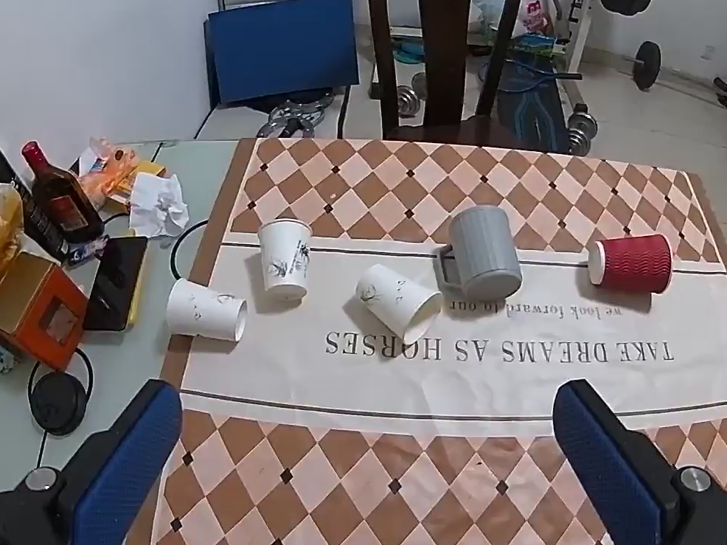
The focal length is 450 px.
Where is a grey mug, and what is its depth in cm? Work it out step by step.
Pixel: (484, 252)
Endpoints: (467, 208), (483, 301)
Size in pixels = sqrt((483 - 467)^2 + (301 - 208)^2) = 94 px
Physical size: about 12.3 cm
Depth = focal length * physical size / size in pixels = 450 * 12.3 / 94 = 58.9 cm
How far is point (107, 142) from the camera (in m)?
0.74
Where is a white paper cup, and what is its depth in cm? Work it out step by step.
Pixel: (284, 259)
Endpoints: (284, 219), (284, 299)
Size in pixels = 299 - 219 = 80 px
Physical size: about 10.5 cm
Depth = focal length * physical size / size in pixels = 450 * 10.5 / 80 = 59.1 cm
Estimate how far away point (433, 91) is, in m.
1.23
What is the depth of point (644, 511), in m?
0.06
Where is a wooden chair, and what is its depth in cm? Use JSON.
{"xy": [447, 38], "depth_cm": 112.6}
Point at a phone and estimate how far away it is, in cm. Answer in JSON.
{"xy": [115, 285], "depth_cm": 59.3}
